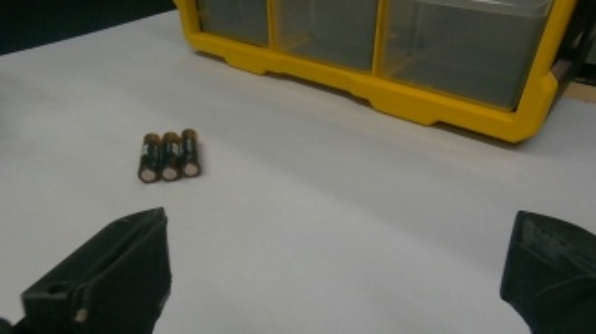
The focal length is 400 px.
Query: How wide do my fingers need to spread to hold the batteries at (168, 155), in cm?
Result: 4 cm
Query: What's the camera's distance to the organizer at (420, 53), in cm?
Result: 31 cm
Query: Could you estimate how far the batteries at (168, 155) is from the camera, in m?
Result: 0.29 m
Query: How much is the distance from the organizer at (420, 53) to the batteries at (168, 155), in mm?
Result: 210 mm
